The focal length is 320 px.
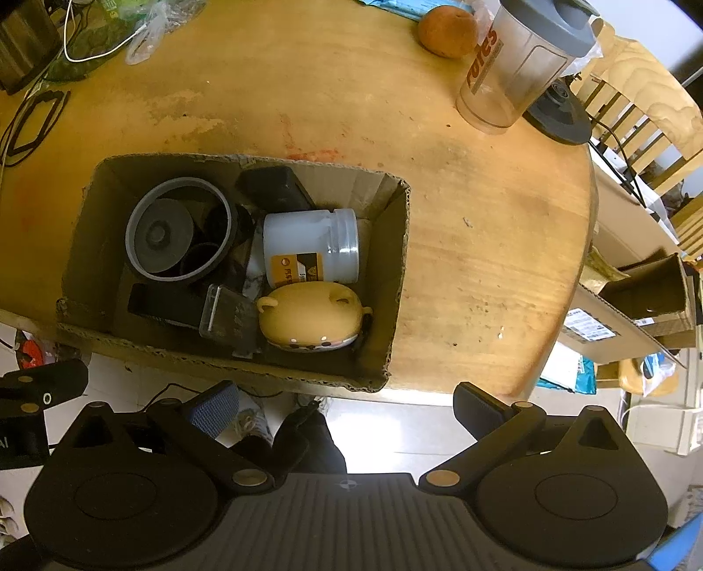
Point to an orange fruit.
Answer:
(446,26)

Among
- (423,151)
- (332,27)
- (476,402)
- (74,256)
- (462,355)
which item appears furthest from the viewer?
(332,27)

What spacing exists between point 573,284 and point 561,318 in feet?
0.147

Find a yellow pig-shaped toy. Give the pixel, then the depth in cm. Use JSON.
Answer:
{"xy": [309, 316], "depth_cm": 20.2}

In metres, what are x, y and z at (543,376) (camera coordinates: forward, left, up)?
(0.586, -0.408, -0.148)

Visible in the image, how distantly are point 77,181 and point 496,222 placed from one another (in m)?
0.447

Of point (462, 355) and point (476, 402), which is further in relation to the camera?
point (462, 355)

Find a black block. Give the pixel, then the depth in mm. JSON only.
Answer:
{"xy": [273, 187], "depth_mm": 204}

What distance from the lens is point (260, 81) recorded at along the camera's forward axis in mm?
292

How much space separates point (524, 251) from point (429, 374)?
0.158 metres

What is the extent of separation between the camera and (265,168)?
202 millimetres

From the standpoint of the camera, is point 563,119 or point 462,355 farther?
point 563,119

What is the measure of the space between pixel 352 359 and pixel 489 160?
251 millimetres

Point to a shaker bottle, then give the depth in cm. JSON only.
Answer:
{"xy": [522, 66], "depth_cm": 20.3}

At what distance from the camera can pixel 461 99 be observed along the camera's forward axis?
29.7 centimetres

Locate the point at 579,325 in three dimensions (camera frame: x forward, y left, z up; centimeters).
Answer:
(50.0, -43.1, -3.7)

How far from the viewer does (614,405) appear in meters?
1.055

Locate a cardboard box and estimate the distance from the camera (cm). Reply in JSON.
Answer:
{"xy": [397, 245], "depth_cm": 20.1}

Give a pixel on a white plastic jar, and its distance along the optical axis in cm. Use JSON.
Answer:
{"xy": [309, 244], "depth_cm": 20.8}

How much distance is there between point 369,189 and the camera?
0.729ft

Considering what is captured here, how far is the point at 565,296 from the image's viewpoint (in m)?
0.290

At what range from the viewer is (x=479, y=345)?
27.0 centimetres

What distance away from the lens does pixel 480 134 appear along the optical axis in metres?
0.309
